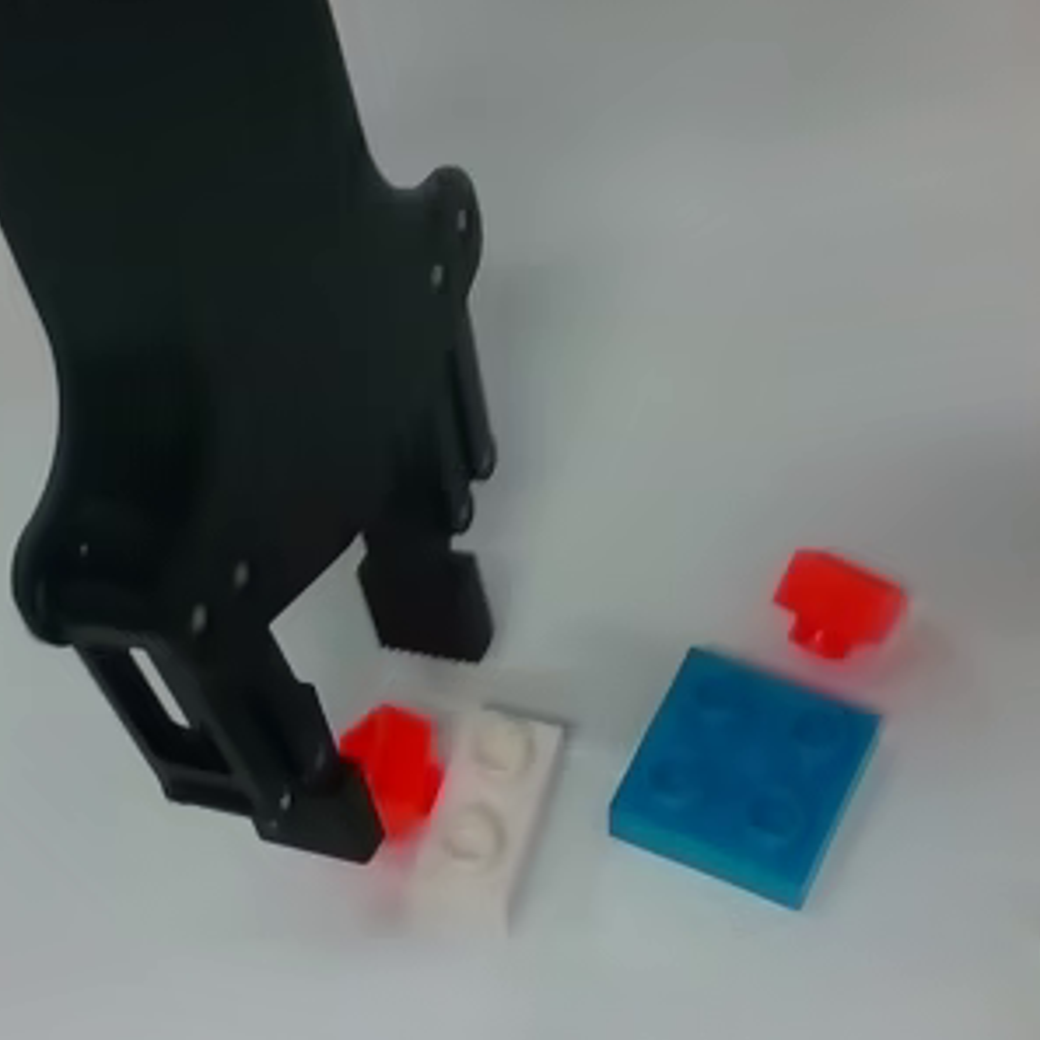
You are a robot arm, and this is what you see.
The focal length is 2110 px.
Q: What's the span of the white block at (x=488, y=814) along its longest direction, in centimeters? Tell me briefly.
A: It comes to about 3.3 cm.
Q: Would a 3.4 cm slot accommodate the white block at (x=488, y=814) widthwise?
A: Yes.
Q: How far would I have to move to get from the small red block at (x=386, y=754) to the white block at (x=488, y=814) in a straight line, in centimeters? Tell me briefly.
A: That's roughly 1.8 cm.
